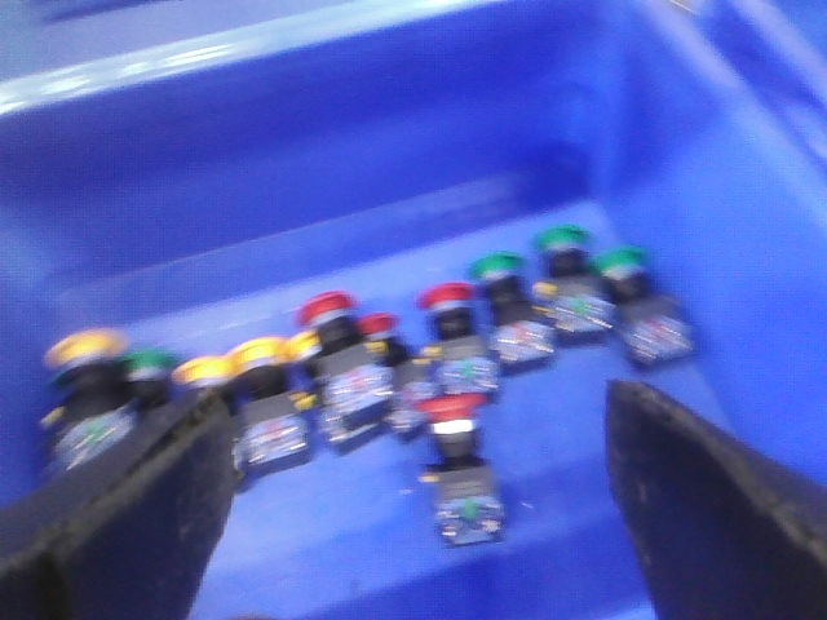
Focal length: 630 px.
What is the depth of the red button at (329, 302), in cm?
38.5
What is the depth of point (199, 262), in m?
0.460
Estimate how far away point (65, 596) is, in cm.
6.7
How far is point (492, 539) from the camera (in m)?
0.344
